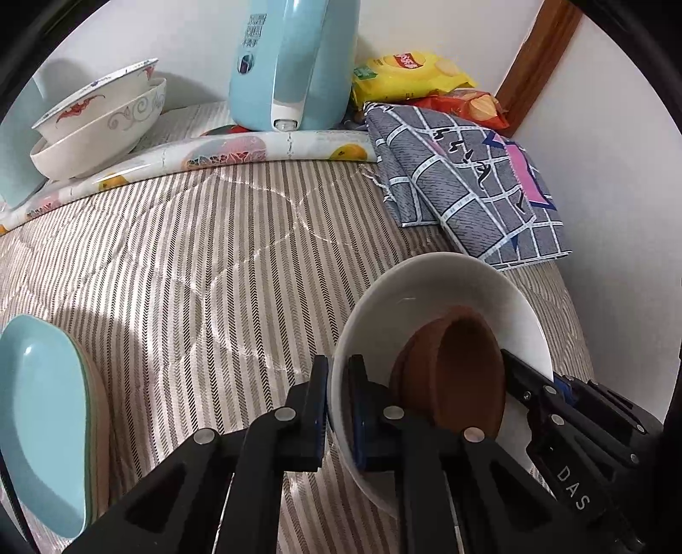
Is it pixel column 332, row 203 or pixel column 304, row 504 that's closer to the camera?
Pixel column 304, row 504.
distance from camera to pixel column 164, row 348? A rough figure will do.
14 cm.
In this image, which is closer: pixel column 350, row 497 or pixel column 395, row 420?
Pixel column 395, row 420.
